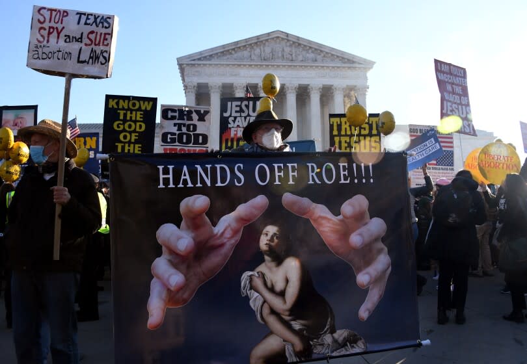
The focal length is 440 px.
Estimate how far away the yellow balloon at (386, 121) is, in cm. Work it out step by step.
Edges: (386, 110), (386, 136)
Real size ≈ 28.7 cm
Size in pixels = 136 - 110 = 26 px
Depth = focal length · real size / size in pixels = 440 · 28.7 / 26 = 485.7 cm
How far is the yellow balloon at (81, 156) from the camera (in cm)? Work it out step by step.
Edges: (86, 148), (77, 166)
Real size ≈ 32.4 cm
Size in pixels = √((86 - 77)² + (166 - 148)²) = 20 px
Depth = focal length · real size / size in pixels = 440 · 32.4 / 20 = 712.8 cm
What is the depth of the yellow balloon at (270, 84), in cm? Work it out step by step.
Edges: (270, 73), (271, 98)
Real size ≈ 34.1 cm
Size in pixels = √((271 - 270)² + (98 - 73)²) = 25 px
Depth = focal length · real size / size in pixels = 440 · 34.1 / 25 = 600.2 cm
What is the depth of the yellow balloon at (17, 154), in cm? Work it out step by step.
Edges: (18, 141), (18, 164)
Real size ≈ 30.2 cm
Size in pixels = 164 - 141 = 23 px
Depth = focal length · real size / size in pixels = 440 · 30.2 / 23 = 577.7 cm
